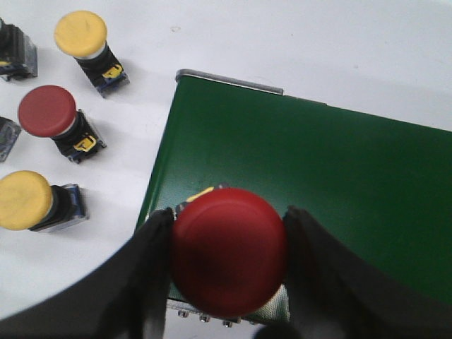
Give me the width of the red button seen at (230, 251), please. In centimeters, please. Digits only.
3.6
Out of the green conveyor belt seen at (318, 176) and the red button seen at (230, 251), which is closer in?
red button
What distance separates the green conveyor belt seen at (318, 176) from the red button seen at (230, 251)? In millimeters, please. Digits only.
148
